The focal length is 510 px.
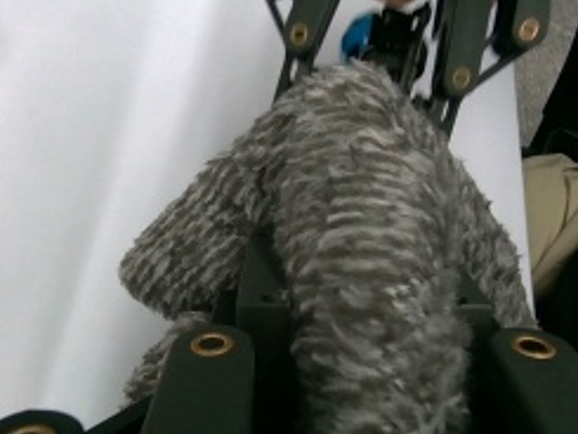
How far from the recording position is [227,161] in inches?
3.76

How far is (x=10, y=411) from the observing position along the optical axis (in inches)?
9.24

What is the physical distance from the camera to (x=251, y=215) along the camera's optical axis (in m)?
0.093

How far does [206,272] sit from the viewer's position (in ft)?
0.310

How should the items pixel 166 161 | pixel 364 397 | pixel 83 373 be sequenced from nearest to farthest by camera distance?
pixel 364 397 → pixel 83 373 → pixel 166 161

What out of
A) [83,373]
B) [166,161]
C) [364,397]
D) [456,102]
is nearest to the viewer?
[364,397]

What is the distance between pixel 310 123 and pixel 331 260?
2.6 cm

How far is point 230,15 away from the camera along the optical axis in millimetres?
330

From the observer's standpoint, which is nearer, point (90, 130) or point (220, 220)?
point (220, 220)

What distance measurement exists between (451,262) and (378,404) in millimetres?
25

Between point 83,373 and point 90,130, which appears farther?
point 90,130

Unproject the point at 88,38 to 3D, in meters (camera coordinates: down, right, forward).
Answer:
(-0.109, -0.123, 0.316)

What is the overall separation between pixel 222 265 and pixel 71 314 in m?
0.186

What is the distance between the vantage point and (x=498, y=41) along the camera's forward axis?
151 millimetres

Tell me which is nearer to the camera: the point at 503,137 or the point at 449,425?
the point at 449,425

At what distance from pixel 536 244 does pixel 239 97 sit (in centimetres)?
25.7

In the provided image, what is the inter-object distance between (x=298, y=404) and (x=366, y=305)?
0.018m

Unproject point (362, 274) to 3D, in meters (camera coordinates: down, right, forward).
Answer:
(0.008, 0.010, 0.069)

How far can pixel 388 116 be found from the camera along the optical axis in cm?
8.5

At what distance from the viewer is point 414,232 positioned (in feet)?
0.239

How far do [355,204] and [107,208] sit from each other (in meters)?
0.224

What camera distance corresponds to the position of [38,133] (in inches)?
11.37

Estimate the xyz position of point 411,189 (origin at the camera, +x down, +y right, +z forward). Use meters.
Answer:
(-0.004, 0.018, 0.077)
